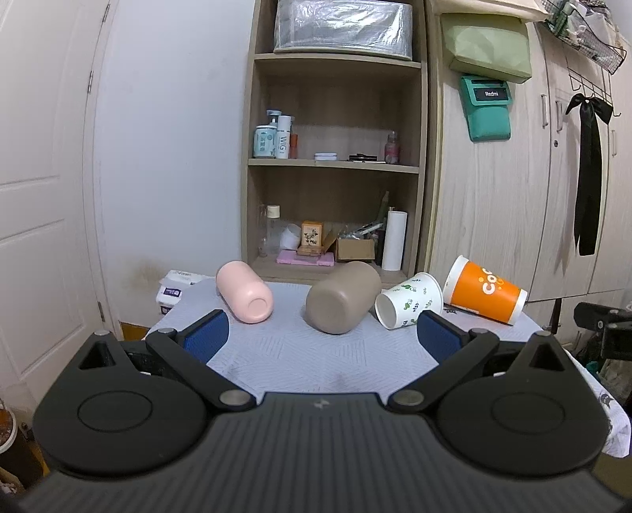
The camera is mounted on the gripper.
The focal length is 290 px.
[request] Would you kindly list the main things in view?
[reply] Cups, table, shelves, cabinet, door, black ribbon, gripper
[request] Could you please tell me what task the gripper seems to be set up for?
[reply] Picking up or arranging cups
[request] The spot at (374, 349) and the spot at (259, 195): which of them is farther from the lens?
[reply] Of the pair the spot at (374, 349) and the spot at (259, 195), the one farther out is the spot at (259, 195).
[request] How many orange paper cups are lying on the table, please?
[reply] One
